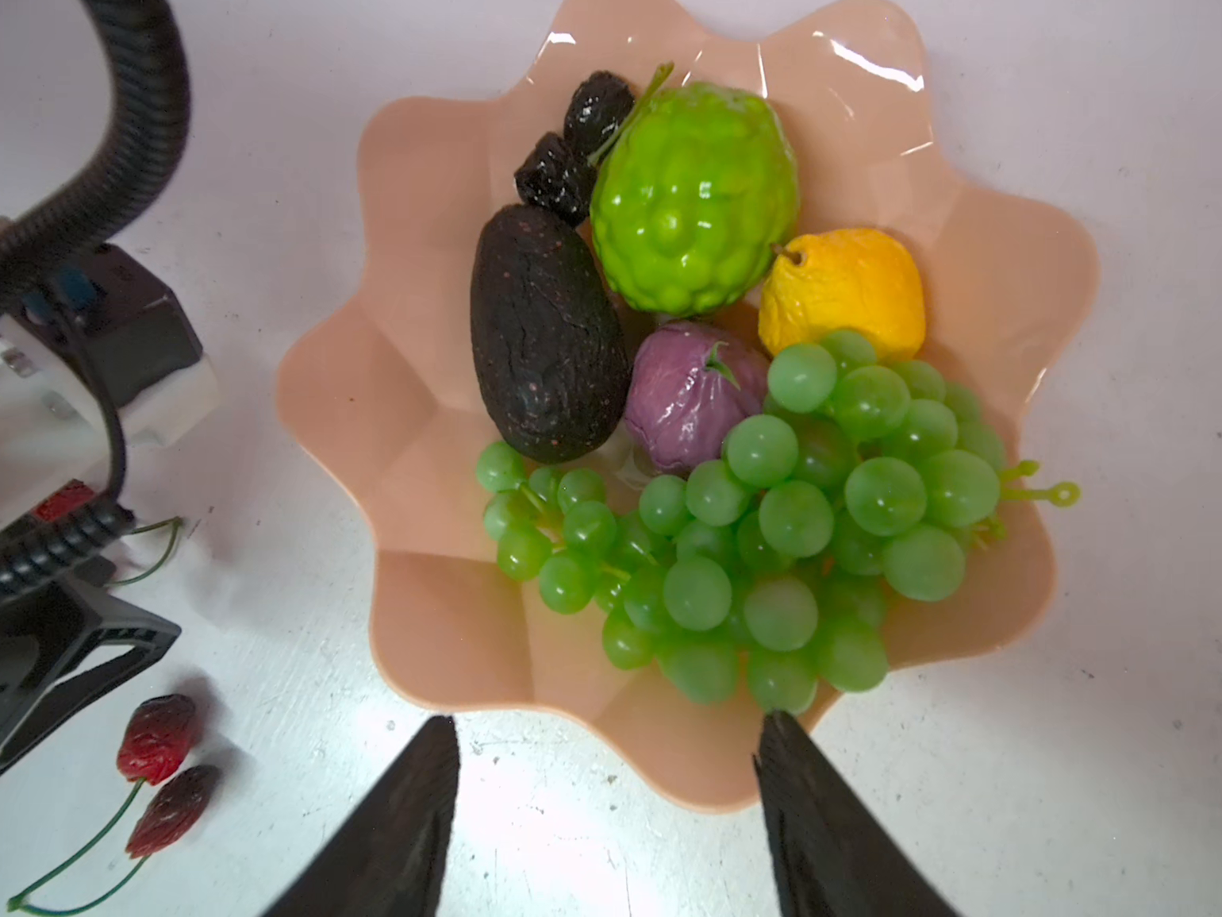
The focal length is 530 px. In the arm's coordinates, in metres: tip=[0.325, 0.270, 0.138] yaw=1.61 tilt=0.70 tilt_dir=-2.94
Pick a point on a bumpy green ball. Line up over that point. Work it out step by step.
Bumpy green ball: at (694, 204)
Spot straight below the gripper: (636, 667)
Gap right in the picture ≈ 0.022 m
Gap up in the picture ≈ 0.126 m
Picture right, in the arm's axes = (cos(yaw), sin(yaw)) = (cos(1.61), sin(1.61)) = (-0.039, 0.999)
Picture up, in the arm's axes = (-sin(yaw), cos(yaw)) = (-0.999, -0.039)
Move = gap right × picture right + gap up × picture up = 0.022 × (-0.039, 0.999) + 0.126 × (-0.999, -0.039) = (-0.127, 0.017) m
Target = tip + move = (0.325, 0.270) + (-0.127, 0.017) = (0.198, 0.287) m
Distance to move = √((-0.127)² + 0.017²) = 0.128 m
Lined up before the move (within 0.02 m)? 0.128 ≥ 0.02, so no
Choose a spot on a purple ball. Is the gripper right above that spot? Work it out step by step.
Purple ball: at (689, 398)
Spot straight below the gripper: (636, 667)
Gap right in the picture ≈ 0.019 m
Gap up in the picture ≈ 0.077 m
Picture right, in the arm's axes = (cos(yaw), sin(yaw)) = (cos(1.61), sin(1.61)) = (-0.039, 0.999)
Picture up, in the arm's axes = (-sin(yaw), cos(yaw)) = (-0.999, -0.039)
Move = gap right × picture right + gap up × picture up = 0.019 × (-0.039, 0.999) + 0.077 × (-0.999, -0.039) = (-0.078, 0.016) m
Target = tip + move = (0.325, 0.270) + (-0.078, 0.016) = (0.247, 0.286) m
Distance to move = √((-0.078)² + 0.016²) = 0.080 m
Lined up (within 0.02 m)? 0.080 ≥ 0.02, so no
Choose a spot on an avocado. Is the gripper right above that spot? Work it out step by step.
Avocado: at (546, 333)
Spot straight below the gripper: (636, 667)
Gap right in the picture ≈ -0.027 m
Gap up in the picture ≈ 0.099 m
Picture right, in the arm's axes = (cos(yaw), sin(yaw)) = (cos(1.61), sin(1.61)) = (-0.039, 0.999)
Picture up, in the arm's axes = (-sin(yaw), cos(yaw)) = (-0.999, -0.039)
Move = gap right × picture right + gap up × picture up = -0.027 × (-0.039, 0.999) + 0.099 × (-0.999, -0.039) = (-0.098, -0.031) m
Target = tip + move = (0.325, 0.270) + (-0.098, -0.031) = (0.227, 0.239) m
Distance to move = √((-0.098)² + (-0.031)²) = 0.103 m
Lined up (within 0.02 m)? 0.103 ≥ 0.02, so no
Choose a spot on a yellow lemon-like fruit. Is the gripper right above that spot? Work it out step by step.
Yellow lemon-like fruit: at (842, 279)
Spot straight below the gripper: (636, 667)
Gap right in the picture ≈ 0.065 m
Gap up in the picture ≈ 0.106 m
Picture right, in the arm's axes = (cos(yaw), sin(yaw)) = (cos(1.61), sin(1.61)) = (-0.039, 0.999)
Picture up, in the arm's axes = (-sin(yaw), cos(yaw)) = (-0.999, -0.039)
Move = gap right × picture right + gap up × picture up = 0.065 × (-0.039, 0.999) + 0.106 × (-0.999, -0.039) = (-0.108, 0.061) m
Target = tip + move = (0.325, 0.270) + (-0.108, 0.061) = (0.217, 0.331) m
Distance to move = √((-0.108)² + 0.061²) = 0.124 m
Lined up (within 0.02 m)? 0.124 ≥ 0.02, so no
